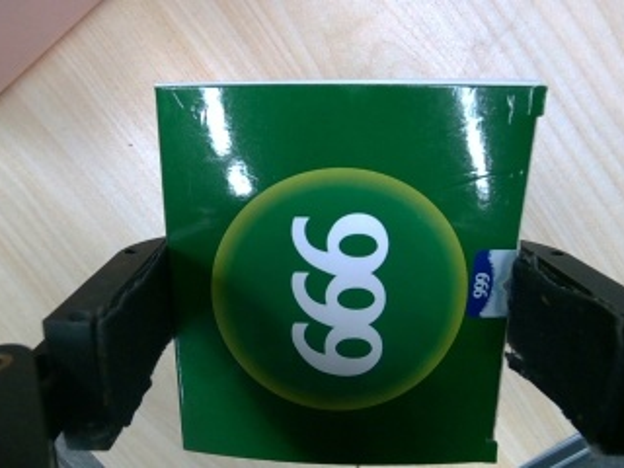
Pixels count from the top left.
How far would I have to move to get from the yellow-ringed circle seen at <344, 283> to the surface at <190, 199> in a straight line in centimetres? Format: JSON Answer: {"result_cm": 3.5}
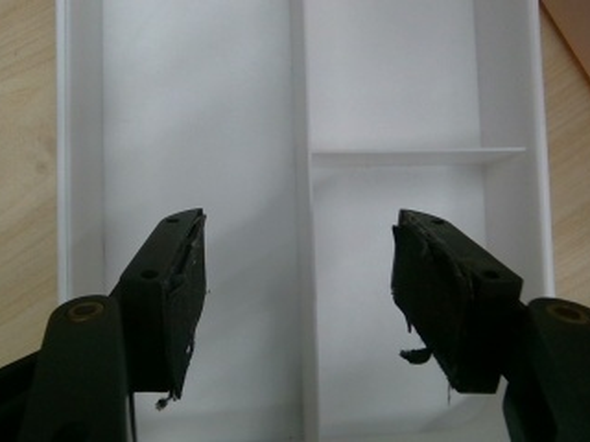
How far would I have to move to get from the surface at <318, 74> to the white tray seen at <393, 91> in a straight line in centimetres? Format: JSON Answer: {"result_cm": 3.1}
